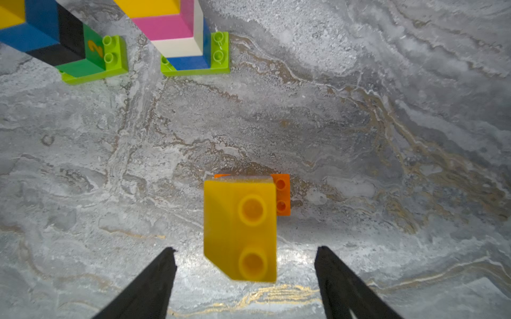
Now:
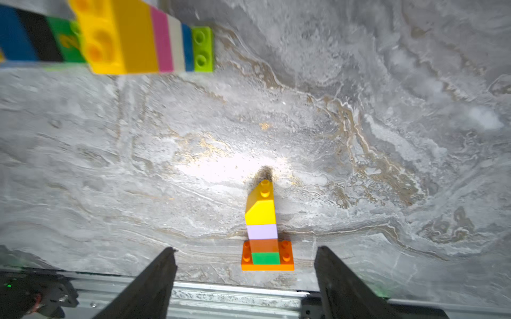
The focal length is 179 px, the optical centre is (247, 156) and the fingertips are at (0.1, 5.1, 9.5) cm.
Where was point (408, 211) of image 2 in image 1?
[507, 231]
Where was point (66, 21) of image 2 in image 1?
[97, 34]
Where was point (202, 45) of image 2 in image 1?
[220, 43]
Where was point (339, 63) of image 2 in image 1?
[353, 54]
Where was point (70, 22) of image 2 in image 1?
[100, 36]
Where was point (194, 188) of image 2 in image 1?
[195, 216]
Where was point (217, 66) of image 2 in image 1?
[232, 68]
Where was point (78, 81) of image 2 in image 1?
[90, 94]
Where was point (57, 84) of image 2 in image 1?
[67, 98]
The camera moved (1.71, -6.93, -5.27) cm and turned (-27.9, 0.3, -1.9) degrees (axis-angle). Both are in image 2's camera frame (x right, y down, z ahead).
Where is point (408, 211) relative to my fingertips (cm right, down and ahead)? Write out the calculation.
Match in image 1: (507, 231)
Lens distortion: small
Without the rotation = (507, 231) rotated by (27.9, -0.3, 1.9) degrees = (482, 147)
Shift in x = 482 − 408 = 74 px
Pixels from centre = 482 − 247 = 235 px
Depth = (focal length × move right − pixels from centre × move ahead) / shift = (179 × 1.71 − 235 × (-5.27)) / 74 = (306.09 − (-1238.45)) / 74 = 1544.54 / 74 = 20.9 cm
Right of the camera ≈ 18.9 cm
Down from the camera ≈ 6.1 cm
From the fingertips = (right, down, depth) − fingertips = (18.9, 6.1, 20.9) − (0.1, 5.1, 9.5) = (18.8, 1.0, 11.4) cm
Between the fingers? no
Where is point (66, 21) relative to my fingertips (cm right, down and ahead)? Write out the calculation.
Match in image 1: (97, 34)
Lens distortion: small
Without the rotation = (97, 34) rotated by (27.9, -0.3, 1.9) degrees = (-15, -198)
Shift in y = -198 − 21 = -219 px
Pixels from centre = -198 − 156 = -354 px
Depth = (focal length × move down − pixels from centre × move ahead) / shift = (179 × (-6.93) − (-354) × (-5.27)) / (-219) = (-1240.47 − 1865.58) / (-219) = -3106.05 / (-219) = 14.2 cm
Right of the camera ≈ -14.4 cm
Down from the camera ≈ -10.0 cm
From the fingertips = (right, down, depth) − fingertips = (-14.4, -10.0, 14.2) − (0.1, 5.1, 9.5) = (-14.5, -15.1, 4.7) cm
Between the fingers? no
